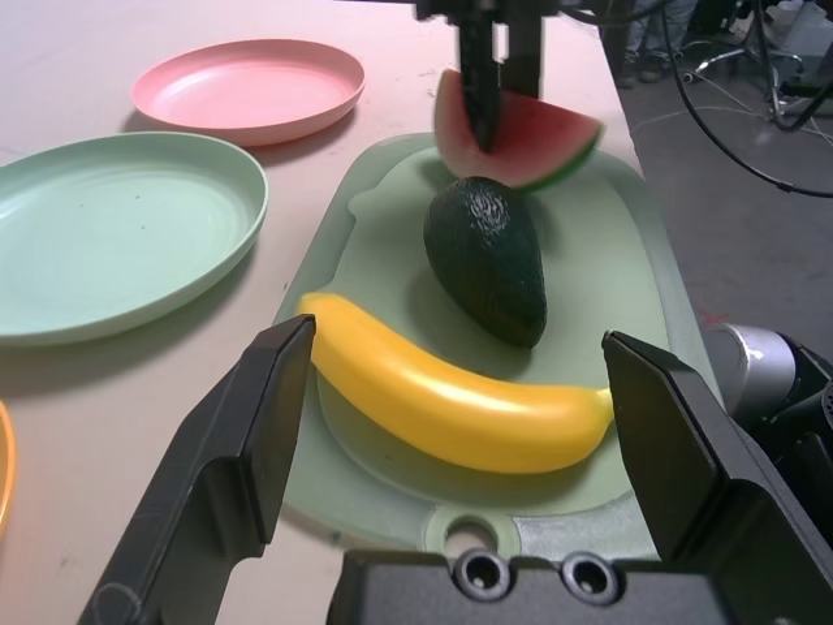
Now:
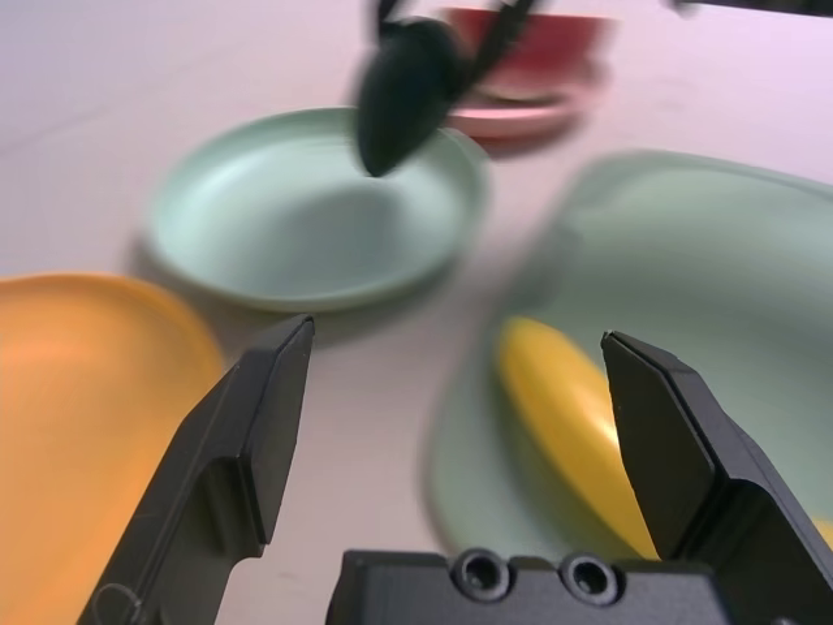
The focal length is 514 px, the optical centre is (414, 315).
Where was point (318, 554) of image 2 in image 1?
hidden
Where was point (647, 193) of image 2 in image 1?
[414, 168]
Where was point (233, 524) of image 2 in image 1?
on the gripper
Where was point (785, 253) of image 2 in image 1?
hidden
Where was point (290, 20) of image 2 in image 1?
[39, 55]
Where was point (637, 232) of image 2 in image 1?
[410, 201]
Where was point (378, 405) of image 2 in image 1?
[199, 397]
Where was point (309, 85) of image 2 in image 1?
[74, 119]
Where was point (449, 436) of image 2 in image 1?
hidden
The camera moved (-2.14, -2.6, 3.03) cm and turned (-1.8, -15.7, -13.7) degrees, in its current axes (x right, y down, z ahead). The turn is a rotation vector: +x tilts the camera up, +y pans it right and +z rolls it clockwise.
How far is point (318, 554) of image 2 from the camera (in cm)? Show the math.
In image 1: hidden, so can't triangulate
Estimated depth ≈ 18.3 cm
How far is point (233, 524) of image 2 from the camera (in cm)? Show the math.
In image 1: it moves with the camera, so can't triangulate
Estimated depth ≈ 8.5 cm
